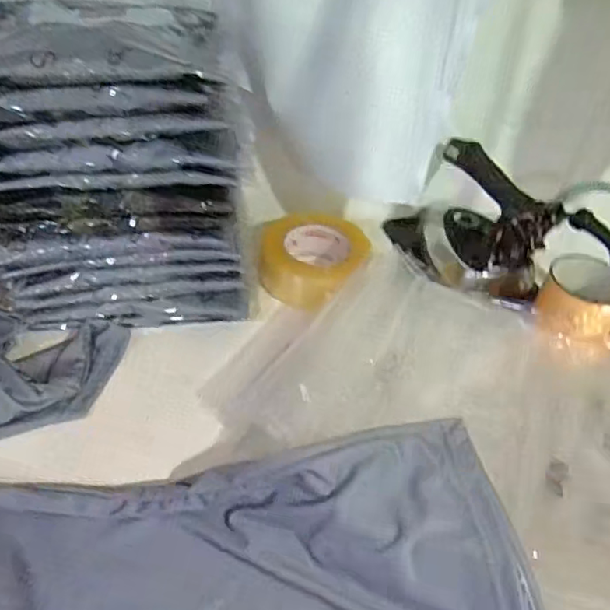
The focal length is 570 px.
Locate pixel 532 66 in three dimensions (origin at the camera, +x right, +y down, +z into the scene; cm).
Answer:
(27.5, -28.8, 69.3)

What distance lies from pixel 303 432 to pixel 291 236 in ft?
0.999

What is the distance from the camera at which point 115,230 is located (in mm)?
532

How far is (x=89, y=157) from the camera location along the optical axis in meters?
0.474

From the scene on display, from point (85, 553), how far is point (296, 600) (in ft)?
0.542

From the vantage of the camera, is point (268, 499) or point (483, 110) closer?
point (268, 499)

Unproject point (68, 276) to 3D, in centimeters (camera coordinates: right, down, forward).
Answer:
(-23.0, -2.8, 55.7)

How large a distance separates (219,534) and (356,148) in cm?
40.6

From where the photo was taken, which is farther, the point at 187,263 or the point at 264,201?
the point at 264,201

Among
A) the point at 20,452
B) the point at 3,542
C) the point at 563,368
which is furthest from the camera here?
the point at 563,368

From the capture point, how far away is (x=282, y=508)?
451mm

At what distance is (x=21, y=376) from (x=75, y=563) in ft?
0.608

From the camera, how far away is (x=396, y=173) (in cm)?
63.5

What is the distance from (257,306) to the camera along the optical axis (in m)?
0.644

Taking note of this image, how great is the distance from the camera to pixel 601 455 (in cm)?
49.5

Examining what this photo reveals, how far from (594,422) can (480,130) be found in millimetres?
393

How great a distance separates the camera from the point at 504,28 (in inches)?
25.51

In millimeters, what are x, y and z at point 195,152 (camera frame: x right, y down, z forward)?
(-95, -133, 501)

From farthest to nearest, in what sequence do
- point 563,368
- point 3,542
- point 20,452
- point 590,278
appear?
point 590,278 > point 563,368 > point 20,452 > point 3,542

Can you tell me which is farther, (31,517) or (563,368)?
(563,368)

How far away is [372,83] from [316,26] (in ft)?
0.248

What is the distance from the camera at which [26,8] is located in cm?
52.5

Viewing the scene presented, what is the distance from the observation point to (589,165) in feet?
2.666
